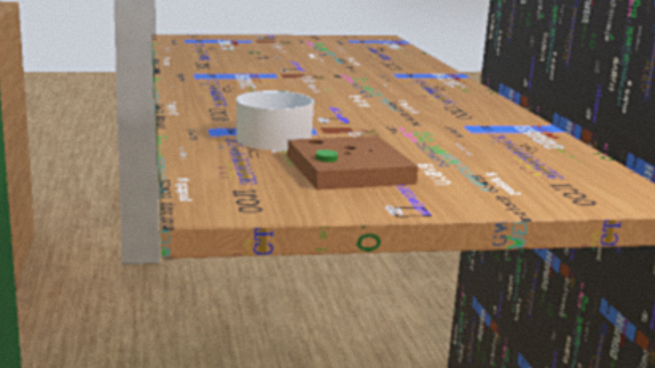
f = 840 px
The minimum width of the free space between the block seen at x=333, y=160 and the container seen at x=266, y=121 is 2.6 cm.
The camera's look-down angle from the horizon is 19 degrees.
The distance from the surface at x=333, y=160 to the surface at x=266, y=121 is 12.5 cm.
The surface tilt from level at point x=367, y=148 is 0 degrees.
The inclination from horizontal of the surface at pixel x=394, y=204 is 0 degrees.
